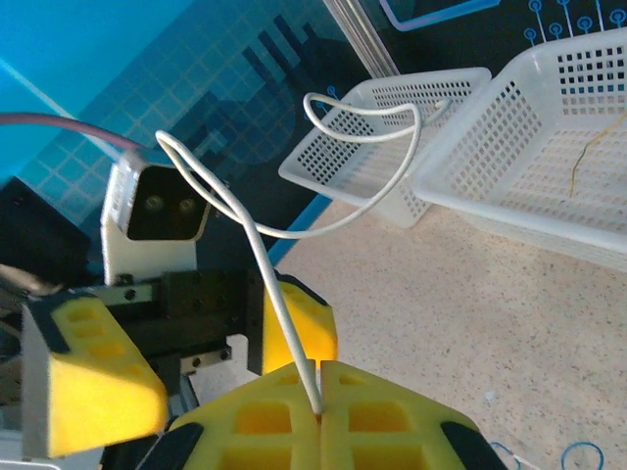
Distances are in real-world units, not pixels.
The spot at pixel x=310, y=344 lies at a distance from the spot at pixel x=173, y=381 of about 7.8cm.
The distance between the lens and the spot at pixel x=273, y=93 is 72.9cm.
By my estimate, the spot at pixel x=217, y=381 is 62.7cm from the camera.
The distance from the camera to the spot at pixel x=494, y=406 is 35.3cm.
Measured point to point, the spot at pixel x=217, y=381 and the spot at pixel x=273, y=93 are 52.7cm apart.
